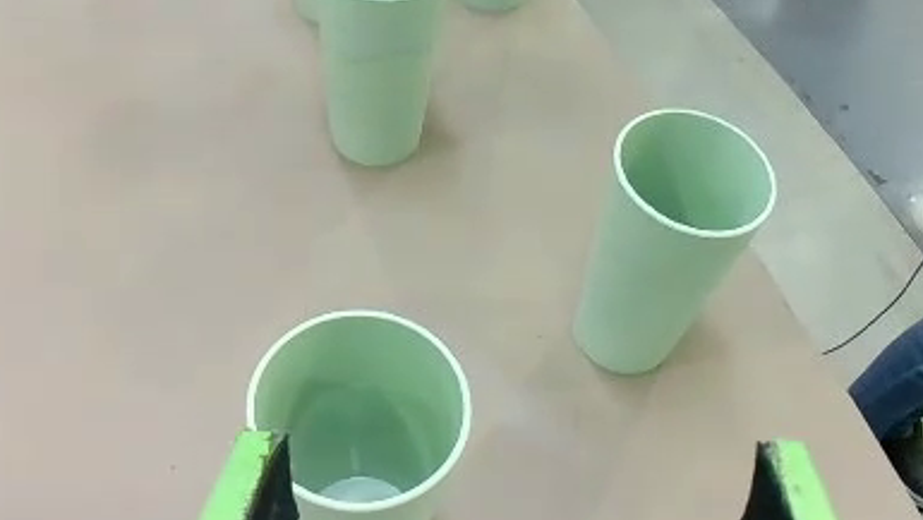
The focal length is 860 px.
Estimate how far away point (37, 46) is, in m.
0.677
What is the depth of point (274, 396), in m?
0.356
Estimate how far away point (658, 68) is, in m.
2.170
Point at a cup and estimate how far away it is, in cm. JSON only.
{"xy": [691, 195], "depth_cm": 48.4}
